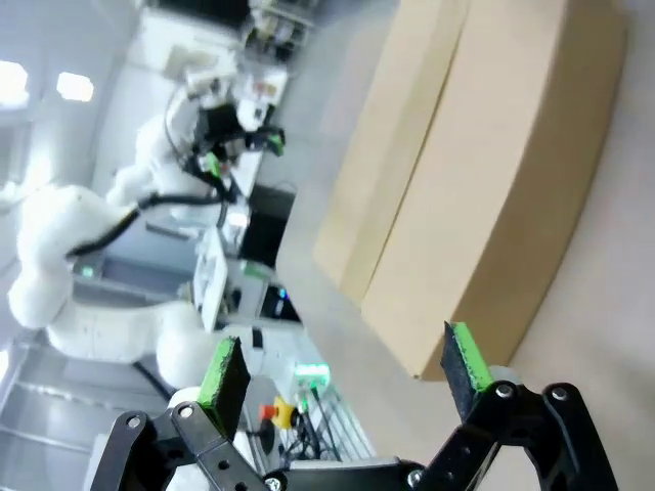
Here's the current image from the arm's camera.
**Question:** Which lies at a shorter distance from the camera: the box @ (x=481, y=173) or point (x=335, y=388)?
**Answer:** The box @ (x=481, y=173)

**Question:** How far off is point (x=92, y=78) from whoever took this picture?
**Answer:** 330.3 centimeters

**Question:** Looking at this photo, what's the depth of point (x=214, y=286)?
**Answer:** 179.7 centimeters

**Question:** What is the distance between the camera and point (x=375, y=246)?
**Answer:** 33.8 centimeters

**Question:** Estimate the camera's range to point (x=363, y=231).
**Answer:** 36.0 centimeters

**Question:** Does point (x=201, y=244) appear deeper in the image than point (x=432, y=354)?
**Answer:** Yep

